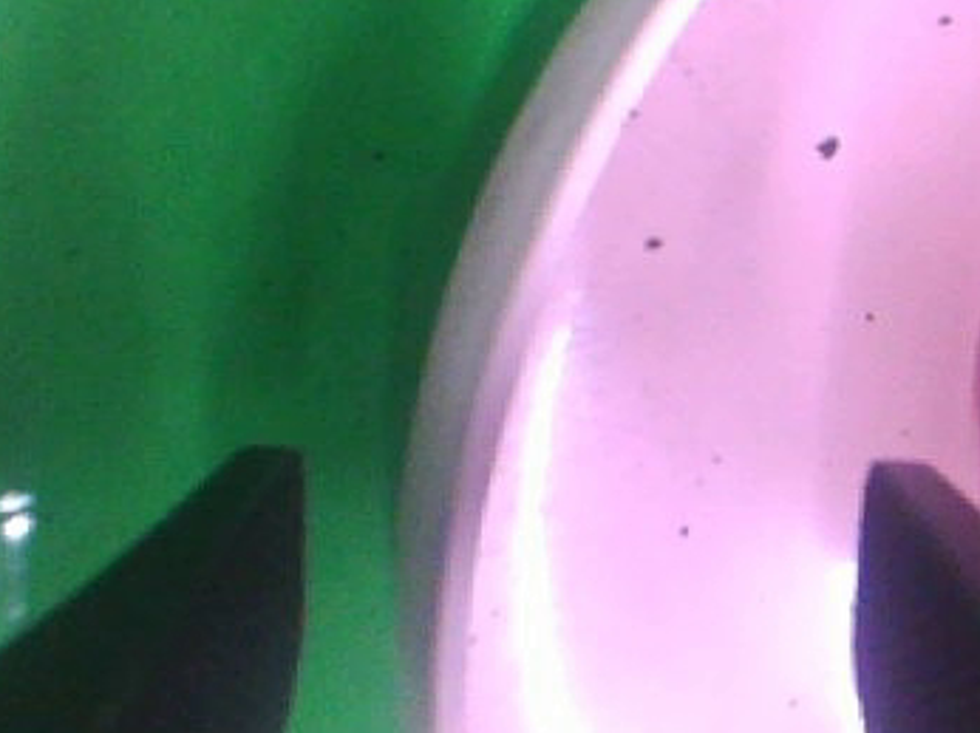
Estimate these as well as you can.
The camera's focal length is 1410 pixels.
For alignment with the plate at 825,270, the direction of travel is right.
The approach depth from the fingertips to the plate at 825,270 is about 4.6 centimeters.
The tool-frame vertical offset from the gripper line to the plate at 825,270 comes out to 0.6 centimeters up.
